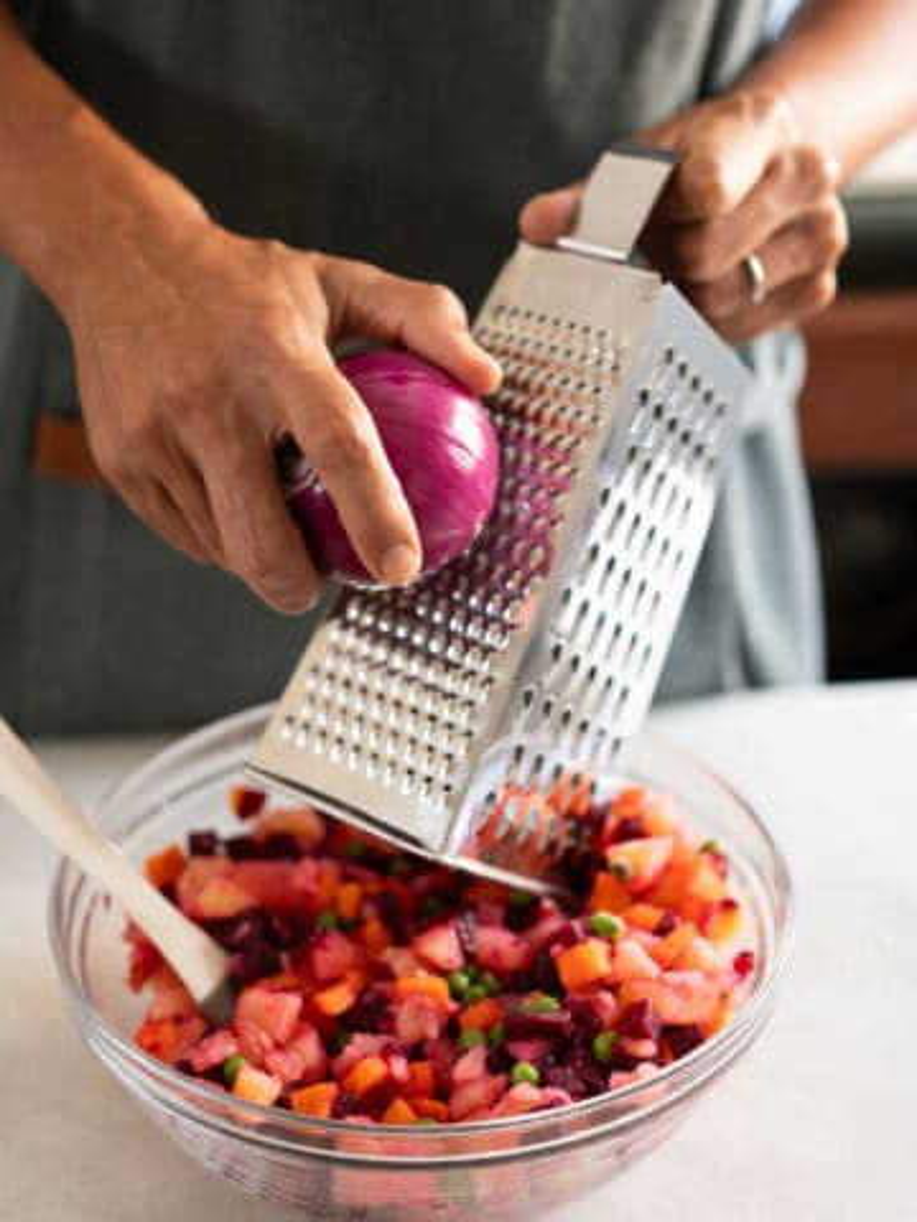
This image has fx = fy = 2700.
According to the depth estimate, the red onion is 80.3cm from the camera.
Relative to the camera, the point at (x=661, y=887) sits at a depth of 90.0cm.
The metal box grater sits 83.8cm from the camera.
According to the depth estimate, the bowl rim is 76.3cm from the camera.
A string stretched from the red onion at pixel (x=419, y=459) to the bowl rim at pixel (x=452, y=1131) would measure 19.6cm.
